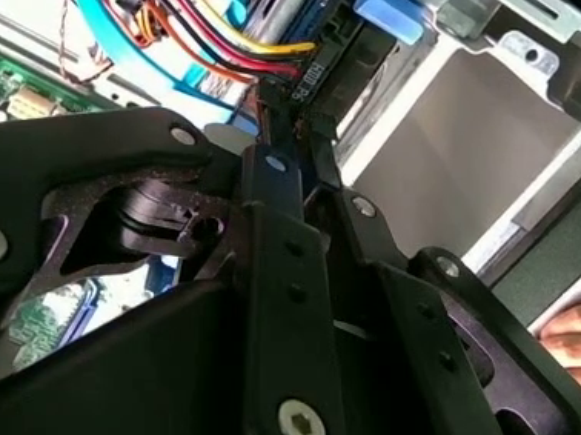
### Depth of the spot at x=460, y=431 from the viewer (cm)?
Around 7.7 cm.

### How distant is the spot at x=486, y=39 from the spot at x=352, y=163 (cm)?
Around 4.8 cm.

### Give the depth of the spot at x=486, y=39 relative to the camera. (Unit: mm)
Around 156 mm.

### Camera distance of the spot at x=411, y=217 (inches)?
Around 10.3 in.

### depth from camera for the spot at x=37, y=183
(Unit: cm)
Around 8.0 cm.

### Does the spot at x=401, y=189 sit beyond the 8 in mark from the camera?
Yep.

